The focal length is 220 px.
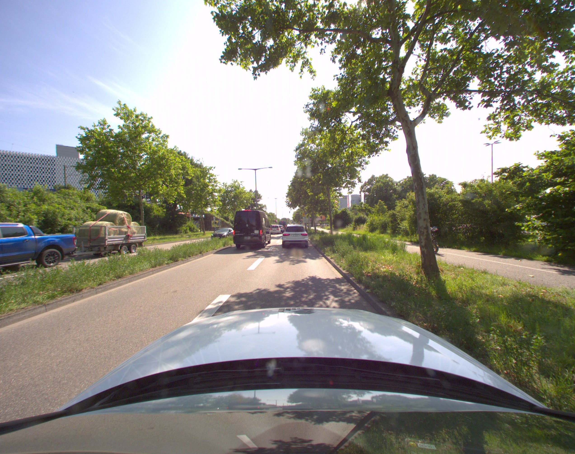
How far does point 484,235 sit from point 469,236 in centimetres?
129

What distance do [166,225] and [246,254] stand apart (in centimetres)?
4028

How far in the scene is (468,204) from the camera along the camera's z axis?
12073 millimetres

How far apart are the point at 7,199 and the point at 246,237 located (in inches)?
1061

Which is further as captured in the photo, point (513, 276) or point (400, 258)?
point (400, 258)

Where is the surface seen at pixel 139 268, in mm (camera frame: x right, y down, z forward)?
(-4626, 1296, 7011)

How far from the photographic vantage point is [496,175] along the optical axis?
920 centimetres

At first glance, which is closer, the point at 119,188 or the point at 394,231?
the point at 119,188

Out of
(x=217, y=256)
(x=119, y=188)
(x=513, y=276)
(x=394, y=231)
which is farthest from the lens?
(x=394, y=231)

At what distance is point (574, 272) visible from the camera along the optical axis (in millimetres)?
6086

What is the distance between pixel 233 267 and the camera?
833cm

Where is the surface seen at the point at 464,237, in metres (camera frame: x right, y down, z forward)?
(11.20, 0.67, 13.56)

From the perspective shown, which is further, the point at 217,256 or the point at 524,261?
the point at 217,256

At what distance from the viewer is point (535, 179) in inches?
315

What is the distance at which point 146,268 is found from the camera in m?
7.21

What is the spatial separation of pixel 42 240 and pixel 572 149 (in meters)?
19.9

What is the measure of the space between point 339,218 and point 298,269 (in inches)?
1791

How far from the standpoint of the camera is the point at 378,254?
9883 mm

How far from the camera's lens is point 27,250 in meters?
8.59

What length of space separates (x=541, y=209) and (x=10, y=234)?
19.6 meters

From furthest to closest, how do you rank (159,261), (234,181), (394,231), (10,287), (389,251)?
1. (234,181)
2. (394,231)
3. (389,251)
4. (159,261)
5. (10,287)

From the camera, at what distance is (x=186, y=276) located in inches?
266

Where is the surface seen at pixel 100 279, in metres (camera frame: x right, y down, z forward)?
(-4.63, 1.28, 5.58)
